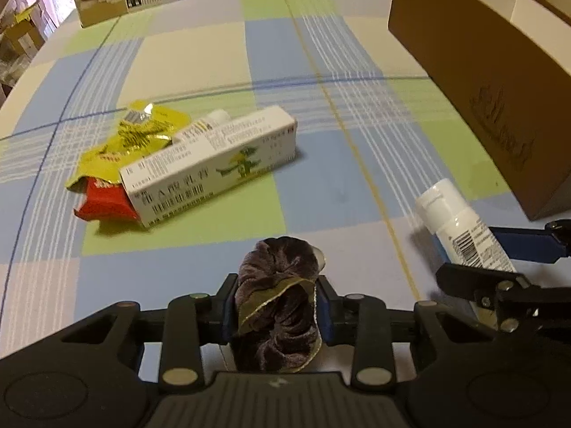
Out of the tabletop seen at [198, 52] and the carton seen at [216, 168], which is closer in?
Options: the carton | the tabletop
the carton
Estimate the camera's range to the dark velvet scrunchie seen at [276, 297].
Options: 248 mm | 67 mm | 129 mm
129 mm
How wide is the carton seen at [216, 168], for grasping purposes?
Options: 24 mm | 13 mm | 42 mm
42 mm
